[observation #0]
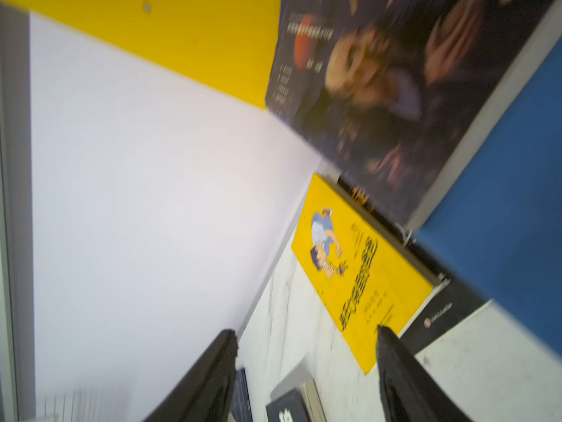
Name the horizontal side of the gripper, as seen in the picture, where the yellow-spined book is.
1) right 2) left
1
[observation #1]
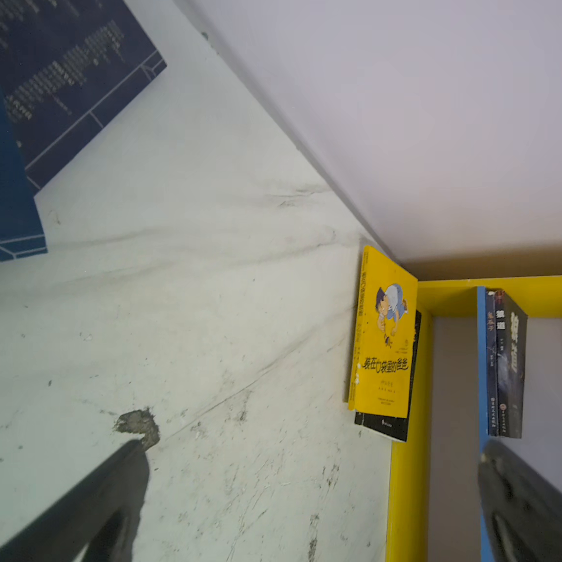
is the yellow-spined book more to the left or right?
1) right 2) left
1
